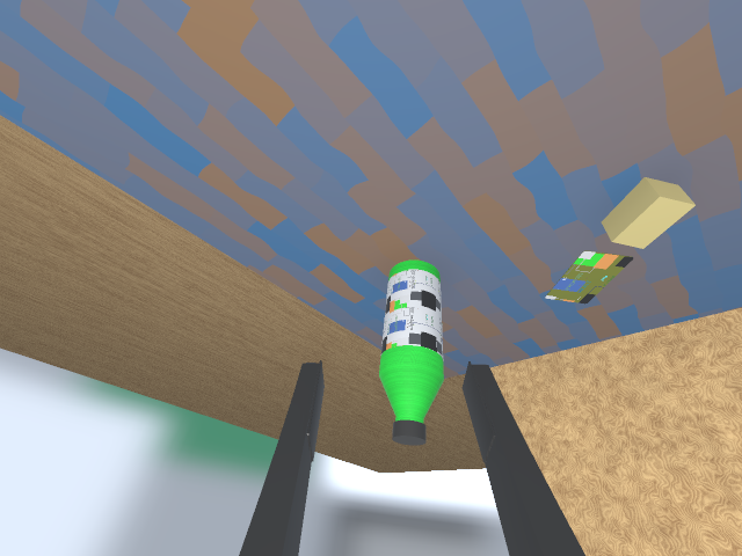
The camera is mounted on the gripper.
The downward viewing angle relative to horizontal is 40°.
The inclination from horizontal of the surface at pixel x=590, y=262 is 0°.
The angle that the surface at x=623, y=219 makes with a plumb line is 0°.
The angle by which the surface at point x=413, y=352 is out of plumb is 0°.
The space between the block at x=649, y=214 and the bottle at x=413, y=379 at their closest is 169 millimetres.
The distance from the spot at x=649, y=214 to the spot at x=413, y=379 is 245 millimetres.
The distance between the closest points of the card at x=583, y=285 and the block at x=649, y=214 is 35 millimetres.
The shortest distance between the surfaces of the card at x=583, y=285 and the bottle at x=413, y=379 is 135 millimetres.
